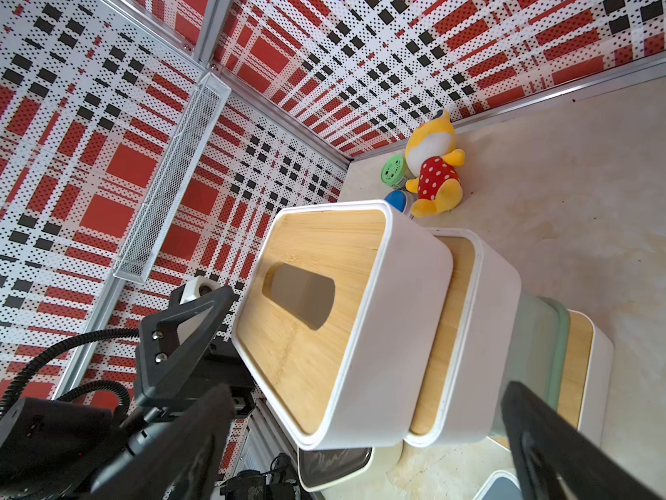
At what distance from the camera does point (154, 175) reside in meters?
0.70

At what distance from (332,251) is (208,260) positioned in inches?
26.74

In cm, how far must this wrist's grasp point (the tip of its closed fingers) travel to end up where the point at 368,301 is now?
4.6

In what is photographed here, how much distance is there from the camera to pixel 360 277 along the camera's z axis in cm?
14.7

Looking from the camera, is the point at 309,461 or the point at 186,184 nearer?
the point at 309,461

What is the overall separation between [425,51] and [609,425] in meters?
0.56

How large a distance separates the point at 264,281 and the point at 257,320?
1.31 inches

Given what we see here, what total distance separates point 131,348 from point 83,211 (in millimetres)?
300

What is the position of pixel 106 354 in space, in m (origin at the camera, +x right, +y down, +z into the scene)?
(-0.497, 0.216, 0.680)

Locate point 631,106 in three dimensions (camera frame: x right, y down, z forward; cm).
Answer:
(38.9, -17.4, 32.2)

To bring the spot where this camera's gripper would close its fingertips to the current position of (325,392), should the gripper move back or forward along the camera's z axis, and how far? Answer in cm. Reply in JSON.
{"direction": "forward", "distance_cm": 4.2}

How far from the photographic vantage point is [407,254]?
0.14 metres

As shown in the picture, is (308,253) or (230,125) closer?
(308,253)

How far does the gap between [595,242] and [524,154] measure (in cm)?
17.5

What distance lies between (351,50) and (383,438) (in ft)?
1.99

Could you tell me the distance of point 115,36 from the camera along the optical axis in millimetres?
645

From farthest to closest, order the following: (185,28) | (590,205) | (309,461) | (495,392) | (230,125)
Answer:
(230,125) → (185,28) → (309,461) → (590,205) → (495,392)

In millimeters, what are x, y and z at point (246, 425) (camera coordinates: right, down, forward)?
(-244, 474, 849)

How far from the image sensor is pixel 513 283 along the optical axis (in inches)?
7.10

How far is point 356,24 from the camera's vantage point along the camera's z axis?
0.48 meters

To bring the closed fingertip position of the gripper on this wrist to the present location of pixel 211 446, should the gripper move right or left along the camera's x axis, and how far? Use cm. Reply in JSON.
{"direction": "left", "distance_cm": 4.8}

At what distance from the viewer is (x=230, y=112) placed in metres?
0.78

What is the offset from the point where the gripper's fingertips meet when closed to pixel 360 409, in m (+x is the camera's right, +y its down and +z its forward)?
(0.003, 0.022, 0.039)

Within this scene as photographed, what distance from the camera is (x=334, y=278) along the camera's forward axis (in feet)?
0.55

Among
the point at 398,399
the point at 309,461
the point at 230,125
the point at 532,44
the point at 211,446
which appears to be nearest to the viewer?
the point at 211,446

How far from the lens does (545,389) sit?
218 millimetres

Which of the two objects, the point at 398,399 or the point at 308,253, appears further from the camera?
the point at 308,253
